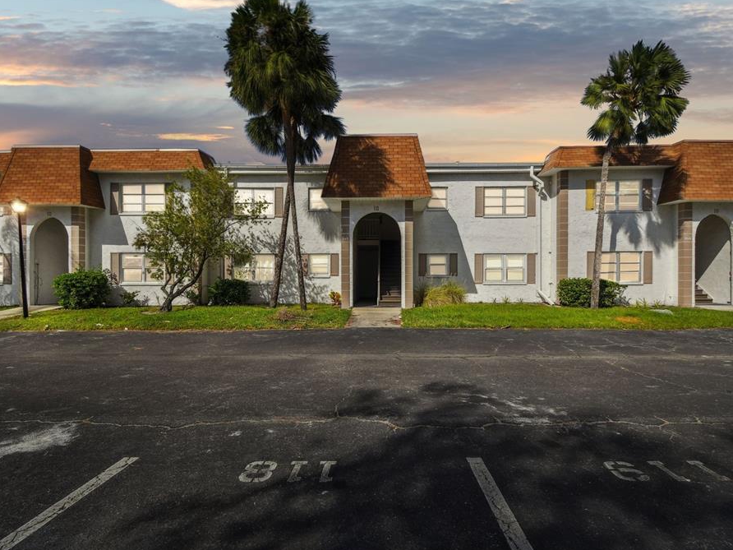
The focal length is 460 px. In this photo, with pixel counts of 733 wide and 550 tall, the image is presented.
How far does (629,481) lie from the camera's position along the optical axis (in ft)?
16.3

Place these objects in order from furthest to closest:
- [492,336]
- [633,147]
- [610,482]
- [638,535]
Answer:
[633,147] → [492,336] → [610,482] → [638,535]

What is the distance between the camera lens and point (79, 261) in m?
21.8

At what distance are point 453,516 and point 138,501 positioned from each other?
10.2 feet

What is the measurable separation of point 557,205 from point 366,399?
1688 centimetres

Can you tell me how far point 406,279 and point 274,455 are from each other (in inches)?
591

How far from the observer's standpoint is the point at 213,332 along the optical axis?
15984mm

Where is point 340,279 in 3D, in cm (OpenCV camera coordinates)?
(-117, 23, 2127)

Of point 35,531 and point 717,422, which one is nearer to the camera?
point 35,531

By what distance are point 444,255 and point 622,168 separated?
29.7 ft

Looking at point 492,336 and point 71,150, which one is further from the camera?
point 71,150

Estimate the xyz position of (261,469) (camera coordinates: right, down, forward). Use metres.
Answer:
(-1.20, 2.23, 5.33)

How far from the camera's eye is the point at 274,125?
65.3ft

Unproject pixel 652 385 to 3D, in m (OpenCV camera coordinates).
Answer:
(5.61, 2.15, 8.90)

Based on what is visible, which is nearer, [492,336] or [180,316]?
[492,336]

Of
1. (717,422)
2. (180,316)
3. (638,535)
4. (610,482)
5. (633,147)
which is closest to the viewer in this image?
(638,535)

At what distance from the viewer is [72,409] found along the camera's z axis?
7770mm

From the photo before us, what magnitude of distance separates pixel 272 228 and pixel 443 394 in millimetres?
15922

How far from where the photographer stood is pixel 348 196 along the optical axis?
782 inches

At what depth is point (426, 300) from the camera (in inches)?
828

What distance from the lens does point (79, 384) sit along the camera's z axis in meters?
9.42

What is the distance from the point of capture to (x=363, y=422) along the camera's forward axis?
22.7 ft

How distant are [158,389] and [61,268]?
1934 centimetres
